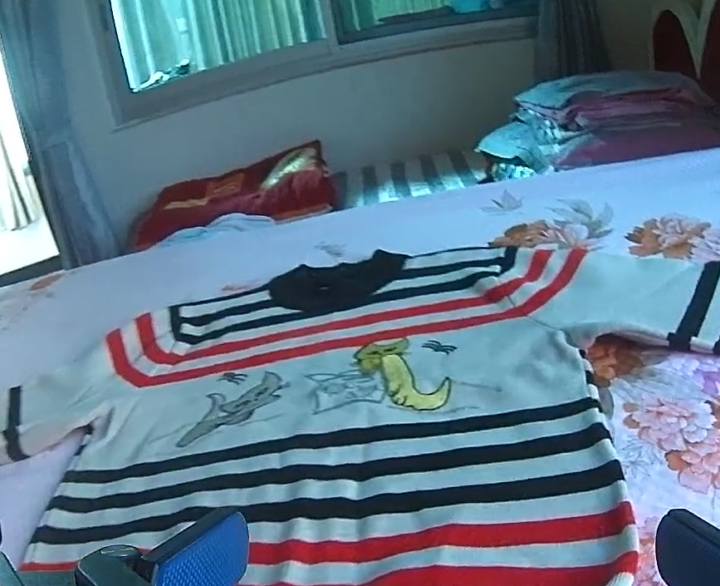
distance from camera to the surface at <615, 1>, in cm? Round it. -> Approx. 193 centimeters.
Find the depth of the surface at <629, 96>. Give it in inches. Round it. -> Approx. 51 inches.
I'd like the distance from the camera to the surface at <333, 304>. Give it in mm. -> Approx. 651 millimeters.
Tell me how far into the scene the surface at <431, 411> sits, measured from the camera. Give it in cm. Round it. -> Approx. 46 centimeters.
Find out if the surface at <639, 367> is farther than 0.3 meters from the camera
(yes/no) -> Yes.
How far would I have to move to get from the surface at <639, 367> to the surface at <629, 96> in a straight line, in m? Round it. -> Approx. 1.06 meters.
